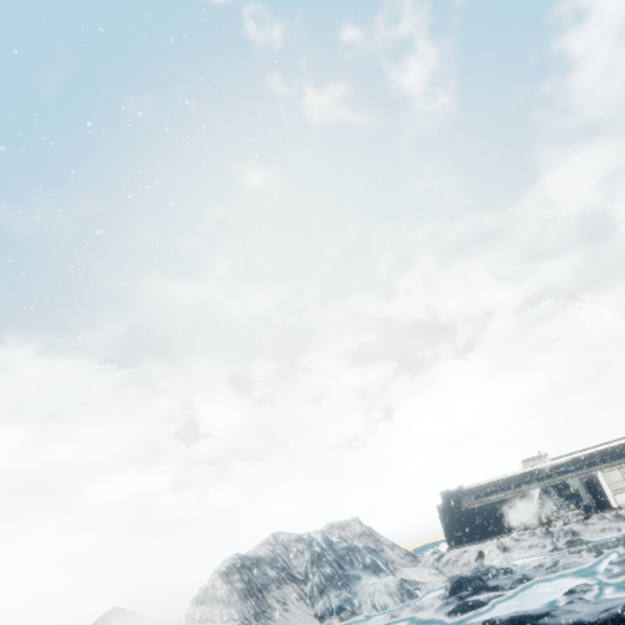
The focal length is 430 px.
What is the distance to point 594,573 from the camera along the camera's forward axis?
18525 millimetres

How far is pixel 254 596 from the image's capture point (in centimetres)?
2620

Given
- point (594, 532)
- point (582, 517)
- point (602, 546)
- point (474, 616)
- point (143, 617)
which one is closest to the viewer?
point (474, 616)

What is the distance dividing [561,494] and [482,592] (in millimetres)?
23057

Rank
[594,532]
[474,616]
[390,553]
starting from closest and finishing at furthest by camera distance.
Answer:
[474,616], [594,532], [390,553]

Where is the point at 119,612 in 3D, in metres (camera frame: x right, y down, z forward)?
(-22.27, 35.53, 49.73)

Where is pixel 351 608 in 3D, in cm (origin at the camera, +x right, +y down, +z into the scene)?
(254, 1835, 2497)

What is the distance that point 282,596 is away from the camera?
27259 mm

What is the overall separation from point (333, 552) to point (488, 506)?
1457 centimetres

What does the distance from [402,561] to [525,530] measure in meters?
10.4

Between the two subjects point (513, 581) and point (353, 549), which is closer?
point (513, 581)

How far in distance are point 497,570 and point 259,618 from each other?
14378 mm

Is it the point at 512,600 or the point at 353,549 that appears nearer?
the point at 512,600

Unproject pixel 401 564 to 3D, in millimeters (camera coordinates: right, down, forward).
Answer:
(7398, 20755, 33058)

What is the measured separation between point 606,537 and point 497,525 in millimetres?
10044

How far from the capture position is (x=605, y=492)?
3072 centimetres

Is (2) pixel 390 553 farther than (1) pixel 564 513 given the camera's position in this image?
No

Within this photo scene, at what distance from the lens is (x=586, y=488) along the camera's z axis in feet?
103

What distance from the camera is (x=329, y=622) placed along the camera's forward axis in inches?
948

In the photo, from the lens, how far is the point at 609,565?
18.7 meters

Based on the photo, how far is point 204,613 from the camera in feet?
79.6

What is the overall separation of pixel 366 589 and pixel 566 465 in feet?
67.7

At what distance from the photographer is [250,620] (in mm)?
24143
